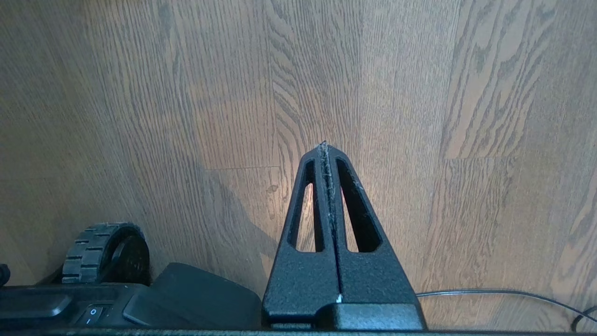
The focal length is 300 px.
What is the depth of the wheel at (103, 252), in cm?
45.2
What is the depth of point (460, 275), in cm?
54.9
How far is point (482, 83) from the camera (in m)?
0.416
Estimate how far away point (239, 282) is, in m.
0.575
